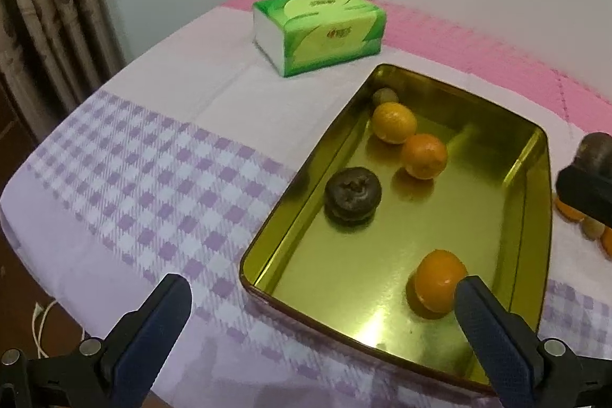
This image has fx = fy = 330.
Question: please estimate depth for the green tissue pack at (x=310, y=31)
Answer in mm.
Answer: Looks like 314 millimetres.

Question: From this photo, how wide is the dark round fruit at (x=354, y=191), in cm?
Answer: Maybe 4.1 centimetres.

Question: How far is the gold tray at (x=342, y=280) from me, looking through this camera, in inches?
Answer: It's 8.4 inches away.

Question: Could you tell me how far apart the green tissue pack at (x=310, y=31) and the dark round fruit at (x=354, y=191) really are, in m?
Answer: 0.188 metres

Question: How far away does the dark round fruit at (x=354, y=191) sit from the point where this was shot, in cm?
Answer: Around 22.9 centimetres.

